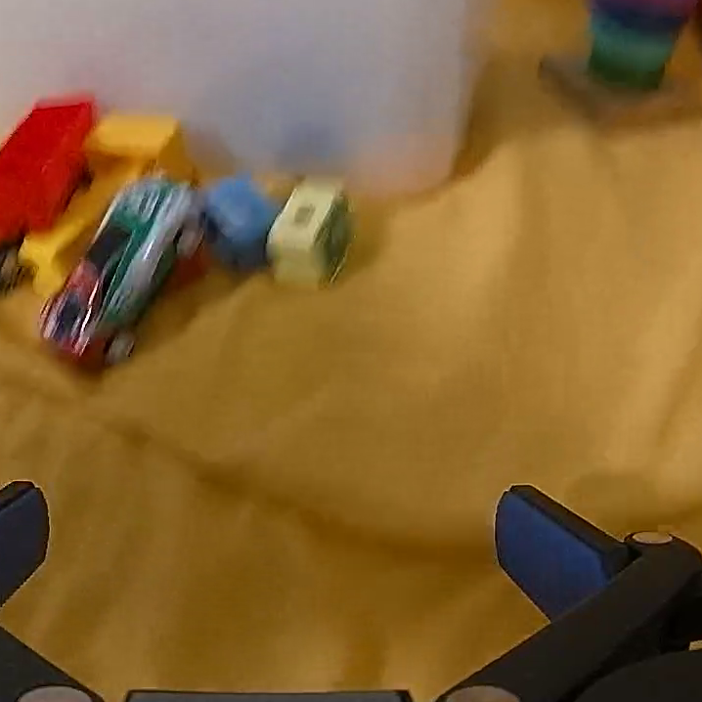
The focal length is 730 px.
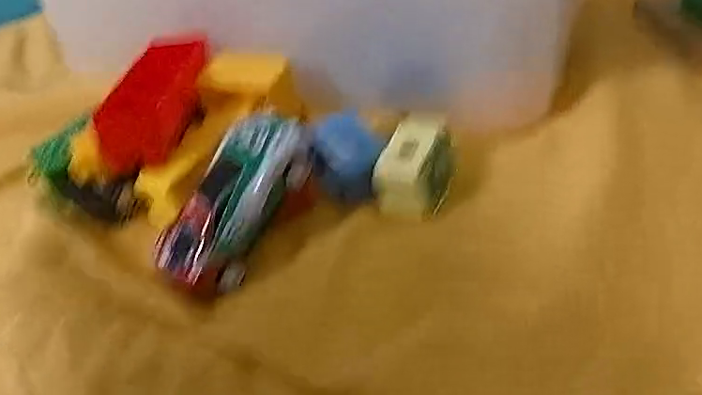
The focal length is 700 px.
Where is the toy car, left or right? Left
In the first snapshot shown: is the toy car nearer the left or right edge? Left
